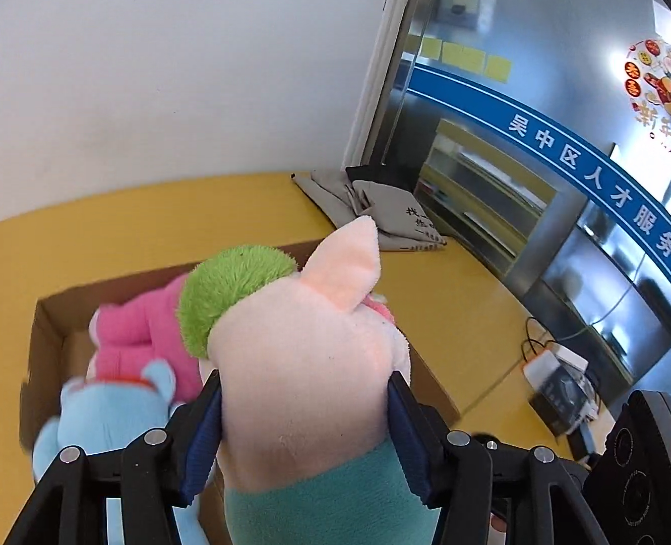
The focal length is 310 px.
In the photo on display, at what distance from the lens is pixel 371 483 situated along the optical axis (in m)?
0.085

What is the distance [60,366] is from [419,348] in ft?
1.802

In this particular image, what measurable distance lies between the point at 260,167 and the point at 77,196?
0.528 m

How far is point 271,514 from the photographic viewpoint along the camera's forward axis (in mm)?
77

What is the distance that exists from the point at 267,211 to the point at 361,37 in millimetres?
615

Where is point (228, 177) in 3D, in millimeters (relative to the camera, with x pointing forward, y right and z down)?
(795, -290, -266)

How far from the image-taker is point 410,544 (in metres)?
0.078

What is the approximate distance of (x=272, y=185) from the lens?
0.817 meters

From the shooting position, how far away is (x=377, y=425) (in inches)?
3.82

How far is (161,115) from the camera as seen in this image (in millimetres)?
590

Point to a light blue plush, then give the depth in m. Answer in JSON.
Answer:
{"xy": [107, 417], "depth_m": 0.184}

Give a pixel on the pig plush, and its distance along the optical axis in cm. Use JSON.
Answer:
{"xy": [304, 376], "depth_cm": 9.6}

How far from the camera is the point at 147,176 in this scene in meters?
0.667

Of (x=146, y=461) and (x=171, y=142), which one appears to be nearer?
(x=146, y=461)

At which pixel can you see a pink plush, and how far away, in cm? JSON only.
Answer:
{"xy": [143, 330], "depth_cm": 29.9}

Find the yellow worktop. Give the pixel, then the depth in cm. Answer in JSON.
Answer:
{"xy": [450, 301], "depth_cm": 62.5}

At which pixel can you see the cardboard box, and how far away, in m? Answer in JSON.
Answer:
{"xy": [46, 330], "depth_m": 0.260}

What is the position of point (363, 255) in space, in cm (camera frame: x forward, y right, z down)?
(12.6, 1.2, -0.7)

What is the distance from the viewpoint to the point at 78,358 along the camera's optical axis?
0.965 ft

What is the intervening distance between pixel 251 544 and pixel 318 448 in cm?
4.6

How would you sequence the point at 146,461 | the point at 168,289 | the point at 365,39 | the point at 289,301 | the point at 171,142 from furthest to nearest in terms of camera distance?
the point at 365,39
the point at 171,142
the point at 168,289
the point at 289,301
the point at 146,461

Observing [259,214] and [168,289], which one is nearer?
[168,289]
